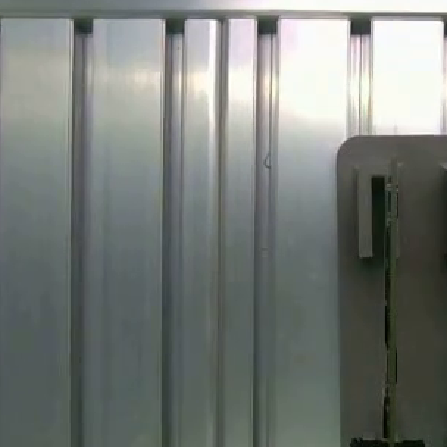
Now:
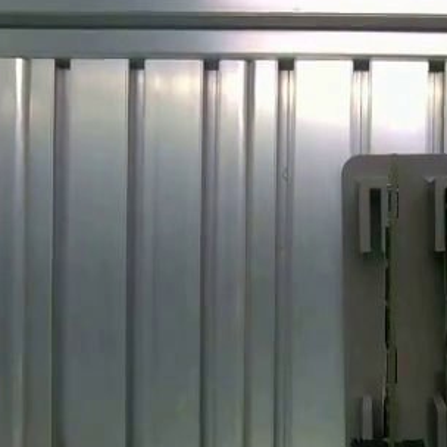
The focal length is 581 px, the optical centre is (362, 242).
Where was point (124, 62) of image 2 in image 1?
[67, 22]
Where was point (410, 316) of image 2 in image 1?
[422, 337]
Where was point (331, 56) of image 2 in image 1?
[323, 14]
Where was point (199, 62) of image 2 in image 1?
[160, 22]
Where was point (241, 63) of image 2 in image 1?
[213, 23]
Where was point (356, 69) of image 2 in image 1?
[354, 31]
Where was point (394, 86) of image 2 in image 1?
[401, 51]
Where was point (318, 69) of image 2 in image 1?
[307, 31]
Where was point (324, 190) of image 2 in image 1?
[315, 179]
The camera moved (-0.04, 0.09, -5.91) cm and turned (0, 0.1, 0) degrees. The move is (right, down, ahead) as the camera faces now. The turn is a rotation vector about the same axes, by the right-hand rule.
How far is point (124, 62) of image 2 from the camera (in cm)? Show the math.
In image 1: (67, 22)
Lens distortion: small
Without the rotation = (67, 22) rotated by (0, -0.1, 0) degrees = (66, 22)
Parallax in x = 66 - 124 = -58 px
Pixels from centre = 66 - 362 = -296 px
Depth = (focal length × move right - pixels from centre × move ahead) / parallax = (581 × (-0.04) - (-296) × (-5.91)) / (-58) = (-23.24 - 1749.36) / (-58) = -1772.6 / (-58) = 30.6 cm
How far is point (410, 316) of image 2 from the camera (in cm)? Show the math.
In image 1: (422, 337)
Lens distortion: small
Without the rotation = (422, 337) rotated by (0, -0.1, 0) degrees = (421, 337)
Parallax in y = 337 - 316 = 21 px
Pixels from centre = 337 - 242 = 95 px
Depth = (focal length × move down - pixels from centre × move ahead) / parallax = (581 × 0.09 - 95 × (-5.91)) / 21 = (52.29 - (-561.45)) / 21 = 613.74 / 21 = 29.2 cm
